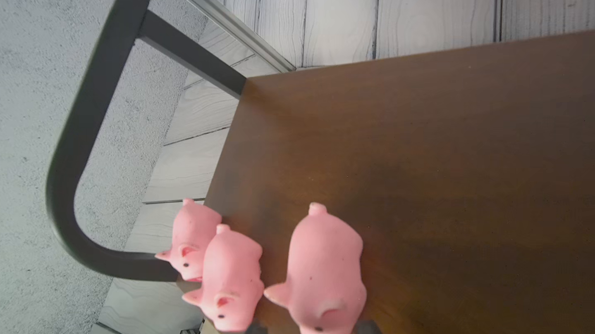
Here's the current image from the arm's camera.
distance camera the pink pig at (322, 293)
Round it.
Roughly 10 centimeters.

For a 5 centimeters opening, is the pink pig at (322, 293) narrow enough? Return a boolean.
True

